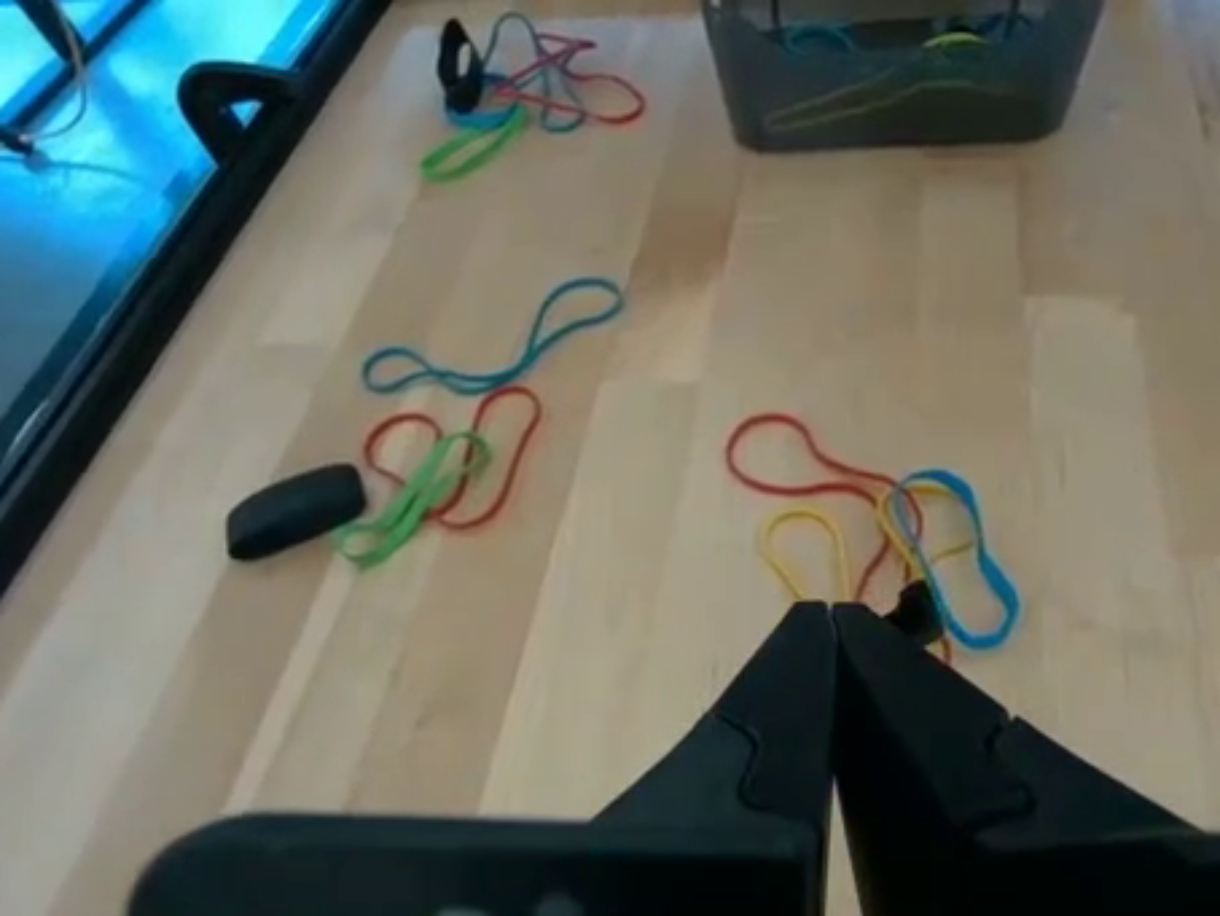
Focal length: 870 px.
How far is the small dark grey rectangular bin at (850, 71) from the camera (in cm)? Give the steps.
Real size: about 17.7 cm
Edge pixels: (721, 75), (1078, 75)
Size in the image = 1078 - 721 = 357 px
Depth = focal length * real size / size in the image = 870 * 17.7 / 357 = 43.1 cm
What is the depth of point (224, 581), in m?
0.359
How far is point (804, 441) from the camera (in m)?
0.363
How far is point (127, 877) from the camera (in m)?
0.294
